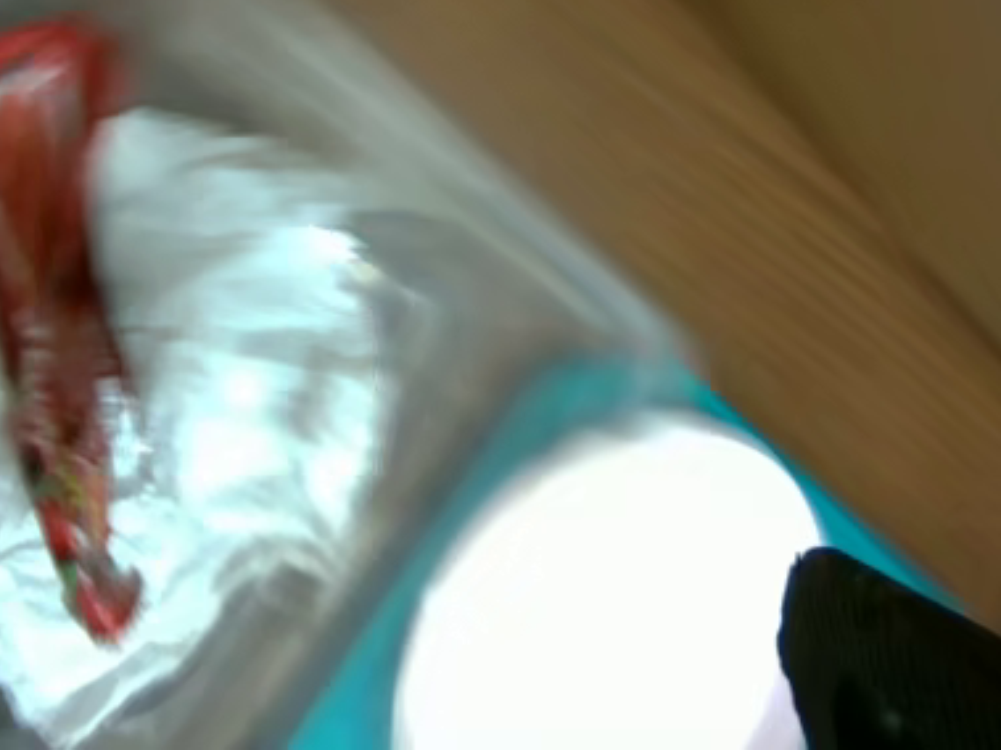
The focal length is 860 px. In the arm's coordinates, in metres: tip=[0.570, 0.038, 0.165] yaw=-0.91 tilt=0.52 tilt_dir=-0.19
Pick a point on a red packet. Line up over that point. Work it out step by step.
Red packet: pixel (17, 91)
Where the gripper would land: (156, 345)
Offset right in the picture ≈ -0.032 m
Offset up in the picture ≈ 0.062 m
Picture right, in the arm's axes = (cos(yaw), sin(yaw)) = (cos(-0.91), sin(-0.91)) = (0.614, -0.790)
Picture up, in the arm's axes = (-sin(yaw), cos(yaw)) = (0.790, 0.614)
Move = offset right * picture right + offset up * picture up = -0.032 * (0.614, -0.790) + 0.062 * (0.790, 0.614) = (0.029, 0.063) m
Goal = tip + move = (0.570, 0.038) + (0.029, 0.063) = (0.599, 0.101) m
Length of the move = sqrt(0.029^2 + 0.063^2) = 0.069 m
Lined up already (within 0.02 m)? 0.069 >= 0.02, so no
